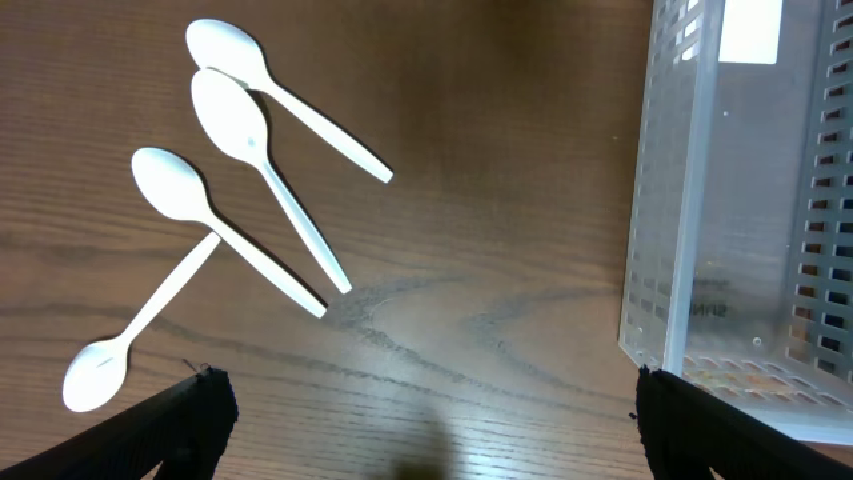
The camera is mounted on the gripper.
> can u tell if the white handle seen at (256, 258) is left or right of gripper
Left, as far as I can tell.
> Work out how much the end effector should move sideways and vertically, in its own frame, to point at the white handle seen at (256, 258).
Shift 0.116 m left and 0.066 m down.
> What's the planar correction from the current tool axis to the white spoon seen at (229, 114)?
It's 0.130 m left and 0.023 m up in the gripper's frame.
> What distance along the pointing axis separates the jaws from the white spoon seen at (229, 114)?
Still 0.216 m.
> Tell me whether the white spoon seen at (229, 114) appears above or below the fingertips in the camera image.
In the camera image, the white spoon seen at (229, 114) is above the fingertips.
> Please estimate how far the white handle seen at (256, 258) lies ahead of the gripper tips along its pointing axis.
Close to 0.185 m.
